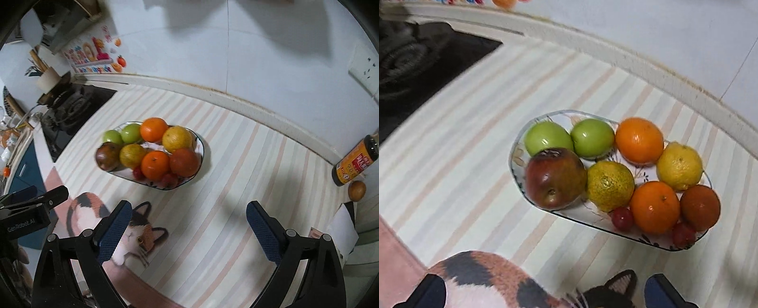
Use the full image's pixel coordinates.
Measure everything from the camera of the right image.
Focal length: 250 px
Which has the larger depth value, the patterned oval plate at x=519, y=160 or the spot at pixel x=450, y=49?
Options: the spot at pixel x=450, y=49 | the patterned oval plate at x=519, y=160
the spot at pixel x=450, y=49
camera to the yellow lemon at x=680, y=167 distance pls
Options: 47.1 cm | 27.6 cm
27.6 cm
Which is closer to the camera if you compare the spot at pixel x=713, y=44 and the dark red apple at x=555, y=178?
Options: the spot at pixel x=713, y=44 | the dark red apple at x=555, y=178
the dark red apple at x=555, y=178
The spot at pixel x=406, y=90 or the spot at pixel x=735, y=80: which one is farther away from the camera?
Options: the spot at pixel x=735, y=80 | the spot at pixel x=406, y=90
the spot at pixel x=406, y=90
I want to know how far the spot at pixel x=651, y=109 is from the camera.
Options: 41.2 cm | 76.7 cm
41.2 cm
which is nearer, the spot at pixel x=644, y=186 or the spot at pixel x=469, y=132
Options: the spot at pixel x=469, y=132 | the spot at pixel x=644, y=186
the spot at pixel x=644, y=186
